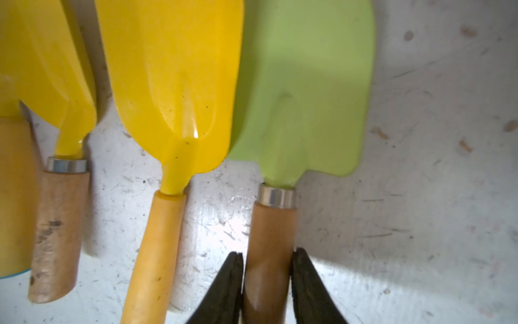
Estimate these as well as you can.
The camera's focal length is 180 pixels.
**Operator question: is the slim yellow shovel near (173,84) on the right of the gripper? True or false?**
False.

**Looking at the wrist camera feed, what's the up/down separation between the lime shovel near (305,92) and the gripper's pointing line (millimetres)?**
76 mm up.

**The lime shovel near (305,92) left of the gripper? True or false?**
False.

